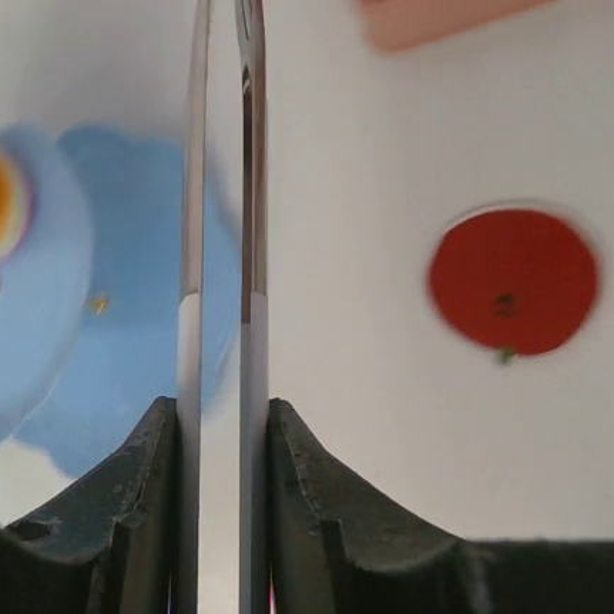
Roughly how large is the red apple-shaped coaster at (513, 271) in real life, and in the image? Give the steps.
Real size ≈ 8.3 cm
Edge pixels: (459, 223), (571, 336)
Size in pixels = √((571 - 459)² + (336 - 223)²) = 159 px
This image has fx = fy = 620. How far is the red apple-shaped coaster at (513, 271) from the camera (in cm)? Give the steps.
Distance from the camera = focal length · real size / size in pixels = 620 · 8.3 / 159 = 32.4 cm
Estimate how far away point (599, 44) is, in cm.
30.3
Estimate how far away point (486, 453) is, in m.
0.329
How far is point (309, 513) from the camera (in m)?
0.081
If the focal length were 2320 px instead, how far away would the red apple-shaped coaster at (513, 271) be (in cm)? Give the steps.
Distance from the camera = focal length · real size / size in pixels = 2320 · 8.3 / 159 = 121.1 cm
